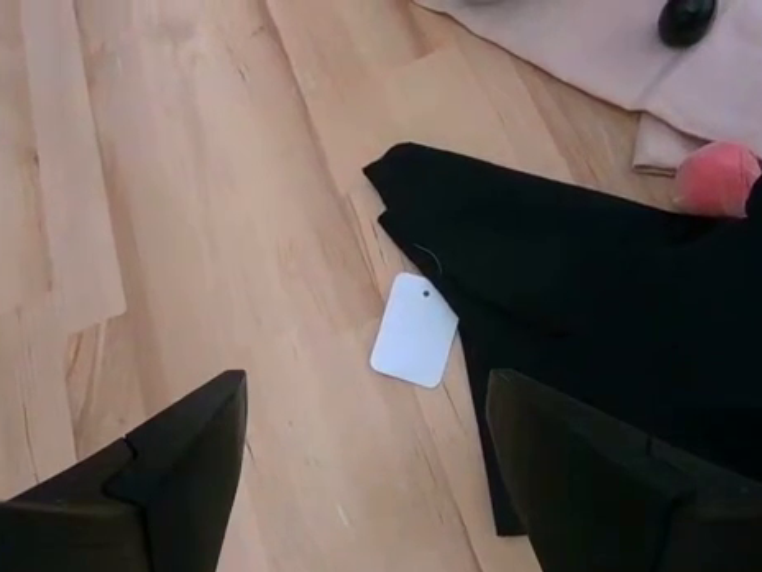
Depth-wise, along the approach, the black cloth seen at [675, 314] lies in front of the fingers by 11.8 centimetres.
Along the tool axis, the small white tag sits beyond the tool tip by 14.8 centimetres.
Laterally, the black cloth lies away from the gripper tips by 14.1 centimetres to the right.
The lateral offset of the small white tag from the gripper fingertips is 3.5 centimetres to the right.
